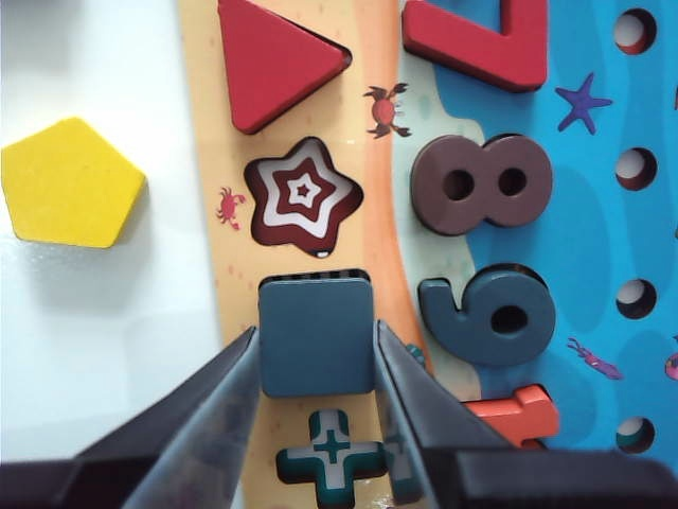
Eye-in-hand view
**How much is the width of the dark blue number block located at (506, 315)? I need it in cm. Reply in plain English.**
The span of the dark blue number block located at (506, 315) from edge to edge is 3.6 cm.

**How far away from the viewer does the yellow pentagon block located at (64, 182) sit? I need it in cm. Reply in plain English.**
From the viewpoint of this photo, the yellow pentagon block located at (64, 182) is 12.6 cm away.

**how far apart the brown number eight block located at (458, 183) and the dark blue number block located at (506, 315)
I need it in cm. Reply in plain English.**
The actual distance between the brown number eight block located at (458, 183) and the dark blue number block located at (506, 315) is close to 4.2 cm.

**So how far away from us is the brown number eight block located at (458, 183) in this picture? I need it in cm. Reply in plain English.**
Relative to the camera, the brown number eight block located at (458, 183) sits at a depth of 13.7 cm.

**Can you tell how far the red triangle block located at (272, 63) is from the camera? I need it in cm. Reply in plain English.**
The depth of the red triangle block located at (272, 63) is 12.8 cm.

